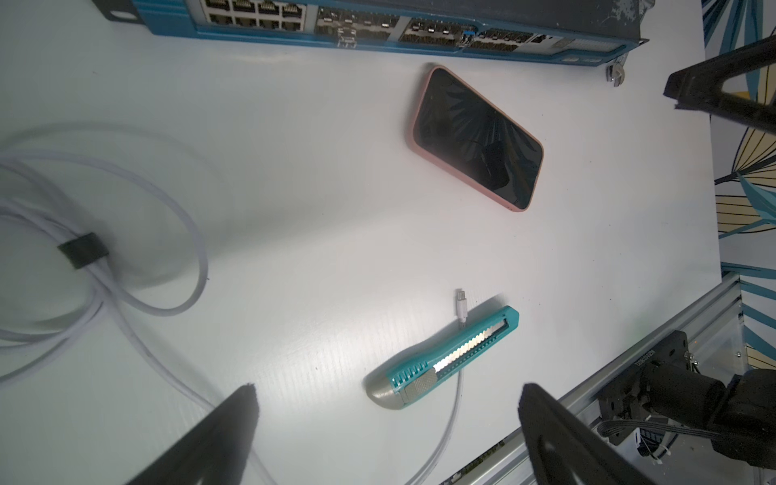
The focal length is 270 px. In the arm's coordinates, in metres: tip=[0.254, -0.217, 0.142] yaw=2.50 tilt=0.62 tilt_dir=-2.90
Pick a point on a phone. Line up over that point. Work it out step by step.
Phone: pixel (462, 133)
Going straight down, the gripper lands at: (320, 309)
Gap right in the picture ~ 0.124 m
Gap up in the picture ~ 0.139 m
Picture right, in the arm's axes = (cos(yaw), sin(yaw)) = (cos(2.50), sin(2.50)) = (-0.801, 0.598)
Picture up, in the arm's axes = (-sin(yaw), cos(yaw)) = (-0.598, -0.801)
Move = gap right * picture right + gap up * picture up = 0.124 * (-0.801, 0.598) + 0.139 * (-0.598, -0.801) = (-0.182, -0.037) m
Goal = tip + move = (0.254, -0.217) + (-0.182, -0.037) = (0.072, -0.254) m
Length of the move = sqrt((-0.182)**2 + (-0.037)**2) = 0.186 m
Lined up before the move (within 0.02 m)? 0.186 >= 0.02, so no
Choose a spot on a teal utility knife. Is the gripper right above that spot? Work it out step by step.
Teal utility knife: pixel (397, 388)
Going straight down, the gripper lands at: (320, 309)
Gap right in the picture ~ 0.060 m
Gap up in the picture ~ -0.065 m
Picture right, in the arm's axes = (cos(yaw), sin(yaw)) = (cos(2.50), sin(2.50)) = (-0.801, 0.598)
Picture up, in the arm's axes = (-sin(yaw), cos(yaw)) = (-0.598, -0.801)
Move = gap right * picture right + gap up * picture up = 0.060 * (-0.801, 0.598) + (-0.065) * (-0.598, -0.801) = (-0.009, 0.088) m
Goal = tip + move = (0.254, -0.217) + (-0.009, 0.088) = (0.245, -0.129) m
Length of the move = sqrt((-0.009)**2 + 0.088**2) = 0.088 m
Lined up (within 0.02 m)? 0.088 >= 0.02, so no
